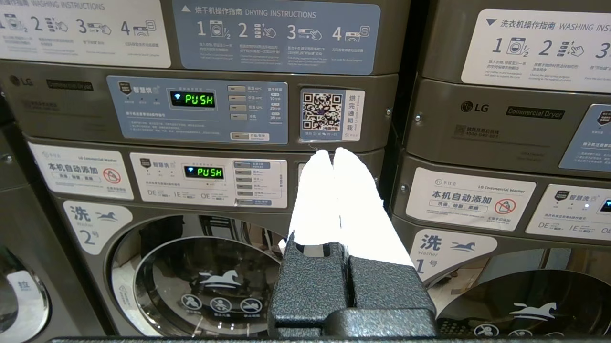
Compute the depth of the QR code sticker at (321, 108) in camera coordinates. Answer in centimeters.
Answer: 49.2
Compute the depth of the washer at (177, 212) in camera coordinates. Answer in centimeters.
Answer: 60.3
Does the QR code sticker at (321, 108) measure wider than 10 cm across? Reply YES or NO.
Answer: NO
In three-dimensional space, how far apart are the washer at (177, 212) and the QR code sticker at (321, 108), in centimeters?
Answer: 34.6
